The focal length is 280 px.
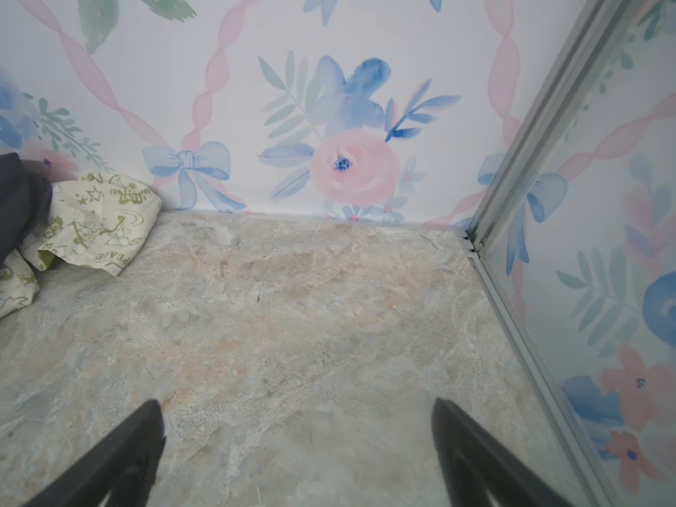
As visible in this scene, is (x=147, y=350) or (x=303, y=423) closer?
(x=303, y=423)

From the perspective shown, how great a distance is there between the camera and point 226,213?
1.574 ft

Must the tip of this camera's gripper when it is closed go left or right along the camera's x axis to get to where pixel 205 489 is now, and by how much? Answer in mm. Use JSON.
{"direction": "left", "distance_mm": 97}

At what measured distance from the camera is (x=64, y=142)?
39.6 centimetres

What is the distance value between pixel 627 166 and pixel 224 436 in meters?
0.48

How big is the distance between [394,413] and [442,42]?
0.40m

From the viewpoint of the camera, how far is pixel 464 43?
14.54 inches

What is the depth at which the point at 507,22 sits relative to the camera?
0.36 meters

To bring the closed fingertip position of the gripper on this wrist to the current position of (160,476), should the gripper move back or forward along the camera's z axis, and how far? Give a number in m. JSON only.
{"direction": "forward", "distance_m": 0.130}

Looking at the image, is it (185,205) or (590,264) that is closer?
(590,264)

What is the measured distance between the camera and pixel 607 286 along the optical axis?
0.35 meters

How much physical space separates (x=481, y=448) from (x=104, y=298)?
1.367 ft

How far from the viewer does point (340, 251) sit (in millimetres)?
441

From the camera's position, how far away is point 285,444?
25.7cm

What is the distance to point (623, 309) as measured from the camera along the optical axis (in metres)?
0.33

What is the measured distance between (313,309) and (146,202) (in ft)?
1.02

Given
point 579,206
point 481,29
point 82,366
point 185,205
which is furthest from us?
point 185,205

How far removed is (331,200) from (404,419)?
0.33m

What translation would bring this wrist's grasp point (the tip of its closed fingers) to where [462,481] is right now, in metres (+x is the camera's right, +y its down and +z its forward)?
(0.045, 0.004, -0.017)

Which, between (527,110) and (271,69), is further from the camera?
(527,110)

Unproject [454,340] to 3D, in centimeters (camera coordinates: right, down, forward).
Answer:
(13.6, 9.8, 36.1)

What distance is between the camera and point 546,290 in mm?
424

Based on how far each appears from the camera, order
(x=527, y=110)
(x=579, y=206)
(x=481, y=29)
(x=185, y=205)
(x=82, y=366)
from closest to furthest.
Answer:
(x=82, y=366) < (x=481, y=29) < (x=579, y=206) < (x=527, y=110) < (x=185, y=205)

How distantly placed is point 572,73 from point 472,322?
0.30m

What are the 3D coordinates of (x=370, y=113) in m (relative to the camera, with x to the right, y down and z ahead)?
(0.042, -0.187, 0.412)

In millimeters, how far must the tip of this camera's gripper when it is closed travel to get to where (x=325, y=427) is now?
209

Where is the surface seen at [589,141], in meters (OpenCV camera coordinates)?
(0.292, -0.124, 0.379)
